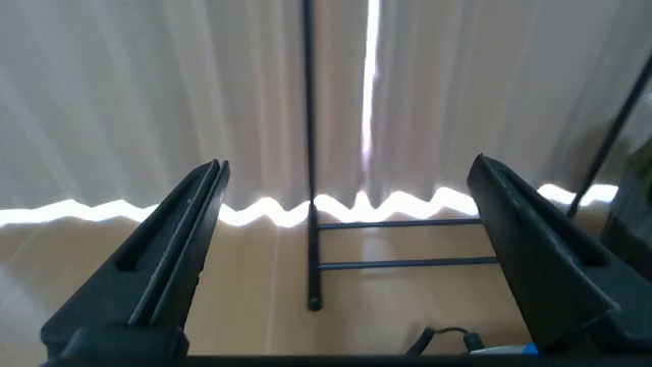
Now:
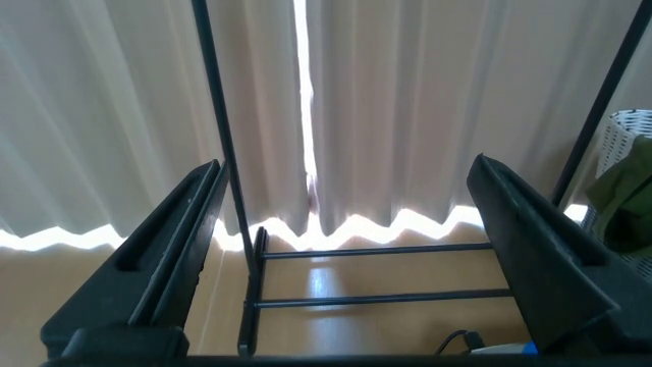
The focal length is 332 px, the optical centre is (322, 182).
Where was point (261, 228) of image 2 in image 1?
[311, 203]
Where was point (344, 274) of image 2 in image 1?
[392, 242]
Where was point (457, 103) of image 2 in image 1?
[502, 88]
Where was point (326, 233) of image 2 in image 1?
[374, 206]
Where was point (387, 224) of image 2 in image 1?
[428, 199]
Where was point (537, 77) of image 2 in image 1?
[574, 66]
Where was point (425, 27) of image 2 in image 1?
[479, 18]
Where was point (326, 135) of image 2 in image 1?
[383, 114]
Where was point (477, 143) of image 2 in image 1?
[512, 126]
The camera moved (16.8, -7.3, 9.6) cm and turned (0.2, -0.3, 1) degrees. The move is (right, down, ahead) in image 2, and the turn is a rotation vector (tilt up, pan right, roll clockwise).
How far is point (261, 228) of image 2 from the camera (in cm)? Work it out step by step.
Same point in image 1: (311, 203)
Lens distortion: small
With the camera's turn undone = (311, 203) rotated by (-0.2, 0.3, -1) degrees = (313, 204)
Parallax in x = 313 - 261 = 52 px
Pixels from centre = 313 - 322 = -9 px
Depth = (focal length × move right - pixels from centre × move ahead) / parallax = (332 × 16.8 - (-9) × 9.6) / 52 = (5577.6 - (-86.4)) / 52 = 5664 / 52 = 108.9 cm
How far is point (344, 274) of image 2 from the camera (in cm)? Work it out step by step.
Same point in image 1: (392, 242)
Lens distortion: small
With the camera's turn undone = (392, 242) rotated by (-0.2, 0.3, -1) degrees = (395, 242)
Parallax in x = 395 - 344 = 51 px
Pixels from centre = 395 - 322 = 73 px
Depth = (focal length × move right - pixels from centre × move ahead) / parallax = (332 × 16.8 - 73 × 9.6) / 51 = (5577.6 - 700.8) / 51 = 4876.8 / 51 = 95.6 cm
